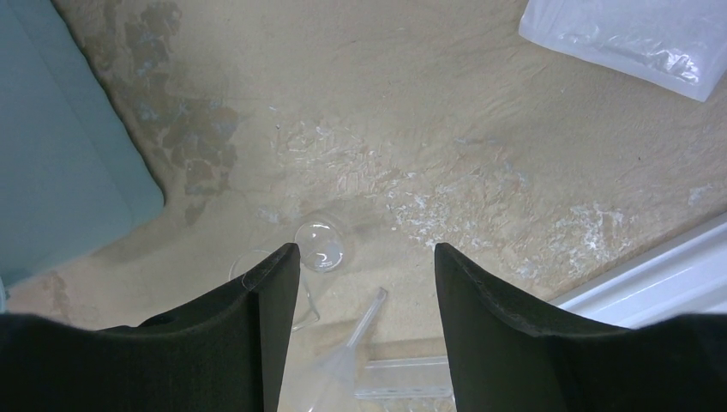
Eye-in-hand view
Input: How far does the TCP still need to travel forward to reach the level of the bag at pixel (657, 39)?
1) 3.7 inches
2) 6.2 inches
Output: 1) 3.7 inches
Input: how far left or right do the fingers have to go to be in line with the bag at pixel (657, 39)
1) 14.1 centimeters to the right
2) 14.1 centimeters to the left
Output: 1) 14.1 centimeters to the right
